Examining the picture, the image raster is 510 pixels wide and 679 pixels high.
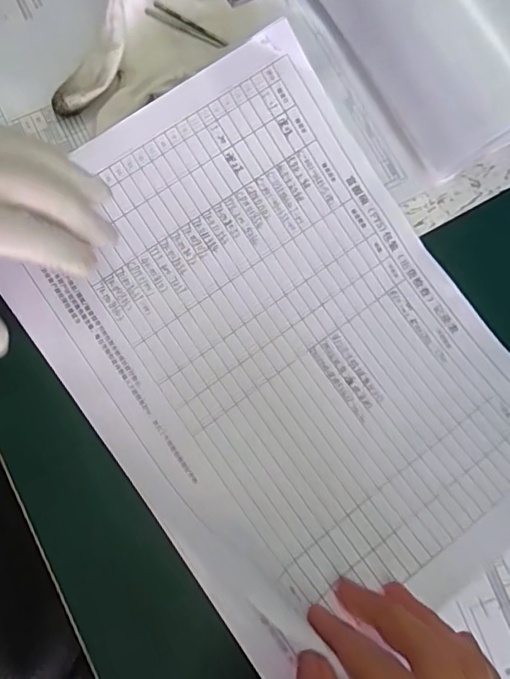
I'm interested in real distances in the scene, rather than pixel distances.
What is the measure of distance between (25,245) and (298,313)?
161 mm

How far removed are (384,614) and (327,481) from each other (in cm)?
6.2

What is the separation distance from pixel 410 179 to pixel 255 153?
10.0 cm

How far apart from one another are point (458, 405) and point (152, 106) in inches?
9.27

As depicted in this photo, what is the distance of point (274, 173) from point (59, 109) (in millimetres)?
127

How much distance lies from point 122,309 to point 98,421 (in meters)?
0.060

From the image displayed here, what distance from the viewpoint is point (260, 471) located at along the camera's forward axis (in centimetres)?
29.6

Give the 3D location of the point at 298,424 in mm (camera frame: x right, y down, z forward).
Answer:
(17, 40, 306)

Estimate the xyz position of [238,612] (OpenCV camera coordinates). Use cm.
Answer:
(-1.4, 13.1, 28.8)

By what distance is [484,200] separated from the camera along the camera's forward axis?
345mm

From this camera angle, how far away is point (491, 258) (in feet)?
1.132

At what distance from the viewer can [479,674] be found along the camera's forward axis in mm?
261

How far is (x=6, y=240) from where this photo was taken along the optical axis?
190 mm

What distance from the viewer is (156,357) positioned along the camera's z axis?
28.3 cm

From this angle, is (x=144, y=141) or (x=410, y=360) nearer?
(x=144, y=141)

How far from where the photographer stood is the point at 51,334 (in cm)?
26.4

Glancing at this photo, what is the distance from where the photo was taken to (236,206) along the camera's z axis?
293 millimetres

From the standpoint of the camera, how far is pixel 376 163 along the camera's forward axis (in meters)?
0.323

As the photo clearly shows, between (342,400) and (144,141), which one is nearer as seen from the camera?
(144,141)

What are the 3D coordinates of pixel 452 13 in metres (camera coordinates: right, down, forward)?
(0.097, -0.172, 0.278)
